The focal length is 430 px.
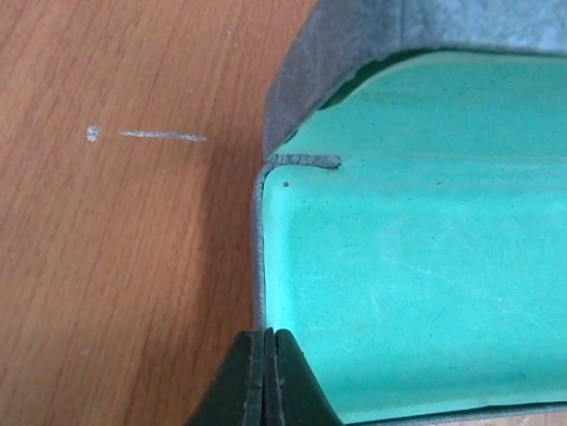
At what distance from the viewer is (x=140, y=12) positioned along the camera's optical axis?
0.126m

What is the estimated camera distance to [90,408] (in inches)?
3.89

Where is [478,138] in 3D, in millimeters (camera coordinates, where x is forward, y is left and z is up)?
(108, -48, 18)

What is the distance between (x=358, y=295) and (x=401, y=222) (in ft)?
0.077

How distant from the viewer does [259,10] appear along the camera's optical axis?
136 mm

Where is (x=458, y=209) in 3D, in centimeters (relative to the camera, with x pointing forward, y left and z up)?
(12.3, -5.0, 0.1)

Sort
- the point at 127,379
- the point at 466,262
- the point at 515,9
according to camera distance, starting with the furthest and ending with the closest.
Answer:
1. the point at 466,262
2. the point at 127,379
3. the point at 515,9

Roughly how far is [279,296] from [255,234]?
0.055ft

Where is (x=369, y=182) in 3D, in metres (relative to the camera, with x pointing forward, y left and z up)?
(0.118, -0.023, 0.009)

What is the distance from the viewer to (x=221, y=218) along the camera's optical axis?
11.7 centimetres

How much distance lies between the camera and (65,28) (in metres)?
0.119

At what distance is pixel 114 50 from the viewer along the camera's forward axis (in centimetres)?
12.1

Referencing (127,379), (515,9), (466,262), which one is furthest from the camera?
(466,262)

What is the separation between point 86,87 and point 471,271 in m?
0.121

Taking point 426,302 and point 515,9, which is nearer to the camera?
point 515,9

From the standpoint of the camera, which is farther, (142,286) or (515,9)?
(142,286)

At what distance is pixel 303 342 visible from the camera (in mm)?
108

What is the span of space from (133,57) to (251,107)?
3.8cm

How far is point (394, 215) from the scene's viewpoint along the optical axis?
11.9cm

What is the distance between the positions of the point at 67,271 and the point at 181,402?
0.143 ft

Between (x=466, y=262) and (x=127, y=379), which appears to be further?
(x=466, y=262)

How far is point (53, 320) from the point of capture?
10.1cm

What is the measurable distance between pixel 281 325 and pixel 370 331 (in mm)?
24
